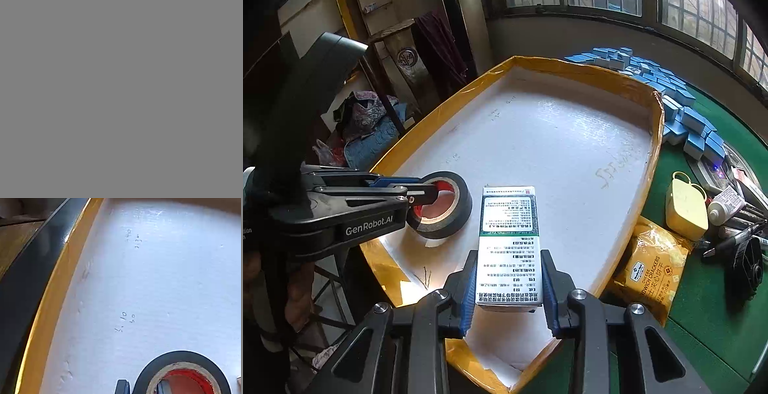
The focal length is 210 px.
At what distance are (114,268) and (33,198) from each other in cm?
181.2

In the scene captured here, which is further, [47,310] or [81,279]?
[81,279]

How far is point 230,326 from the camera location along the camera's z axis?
142 mm

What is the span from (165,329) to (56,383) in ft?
0.275

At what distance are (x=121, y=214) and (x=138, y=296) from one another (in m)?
0.100

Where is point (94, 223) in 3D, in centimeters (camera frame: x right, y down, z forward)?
(-2.5, -6.9, 19.5)

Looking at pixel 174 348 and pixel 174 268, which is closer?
pixel 174 348

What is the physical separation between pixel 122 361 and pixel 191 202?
0.190 m

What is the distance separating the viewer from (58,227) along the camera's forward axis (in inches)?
9.41

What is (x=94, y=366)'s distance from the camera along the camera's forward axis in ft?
0.442

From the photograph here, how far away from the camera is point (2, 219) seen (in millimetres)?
794

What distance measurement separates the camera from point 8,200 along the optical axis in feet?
4.794

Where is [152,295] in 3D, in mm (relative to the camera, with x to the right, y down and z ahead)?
(24, -1, 160)

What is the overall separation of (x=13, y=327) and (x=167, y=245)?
0.496 ft

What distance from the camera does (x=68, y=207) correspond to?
0.263 m

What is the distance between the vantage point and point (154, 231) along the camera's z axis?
196 millimetres

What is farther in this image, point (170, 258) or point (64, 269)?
point (170, 258)

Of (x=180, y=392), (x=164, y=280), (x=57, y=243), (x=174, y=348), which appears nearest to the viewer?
(x=180, y=392)

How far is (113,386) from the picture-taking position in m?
0.128

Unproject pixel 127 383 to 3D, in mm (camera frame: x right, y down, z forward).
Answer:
(4, 47, 109)

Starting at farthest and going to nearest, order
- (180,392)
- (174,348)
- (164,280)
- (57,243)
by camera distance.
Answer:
(57,243), (164,280), (174,348), (180,392)

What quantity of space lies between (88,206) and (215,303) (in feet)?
0.431

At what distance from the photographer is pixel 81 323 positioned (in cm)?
15.0
